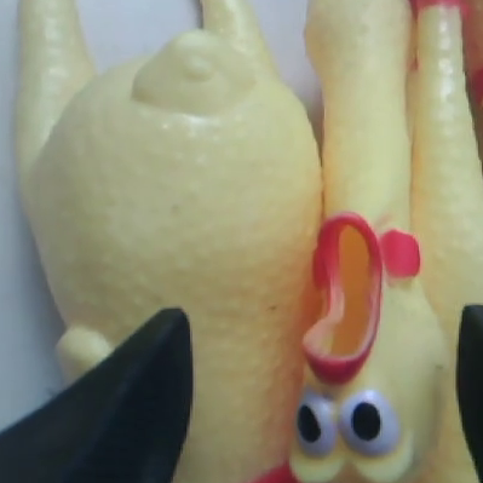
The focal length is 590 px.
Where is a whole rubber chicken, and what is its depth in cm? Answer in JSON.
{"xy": [171, 164], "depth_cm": 13.2}
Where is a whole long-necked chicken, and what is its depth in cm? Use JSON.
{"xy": [178, 190], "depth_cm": 13.2}
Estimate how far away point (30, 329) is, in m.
0.182
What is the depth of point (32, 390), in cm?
18.0
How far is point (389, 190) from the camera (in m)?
0.155
